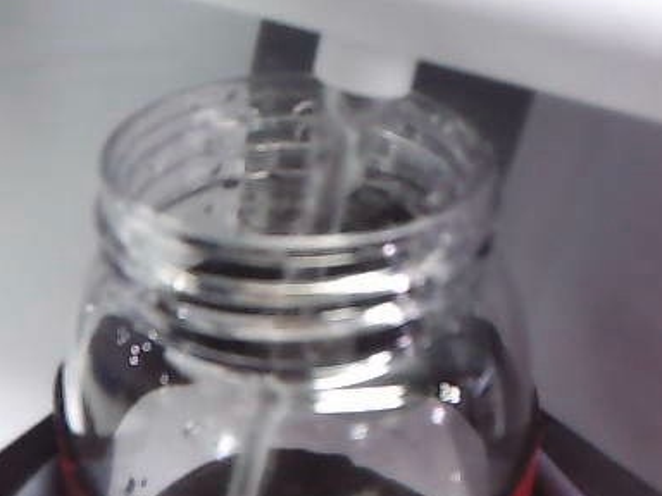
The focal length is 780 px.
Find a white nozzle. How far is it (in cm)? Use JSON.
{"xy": [364, 66], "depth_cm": 8.3}
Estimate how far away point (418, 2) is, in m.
0.08
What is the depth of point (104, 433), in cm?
8.5
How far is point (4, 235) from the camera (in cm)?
14.9
